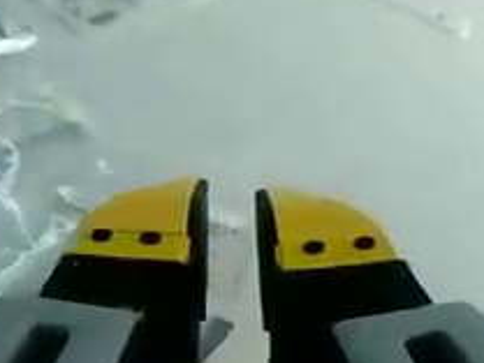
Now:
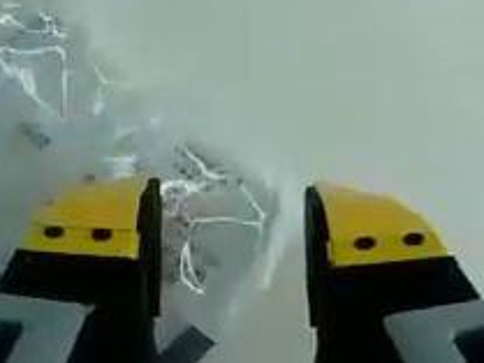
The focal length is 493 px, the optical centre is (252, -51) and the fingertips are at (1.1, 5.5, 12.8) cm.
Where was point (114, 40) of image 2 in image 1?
[112, 156]
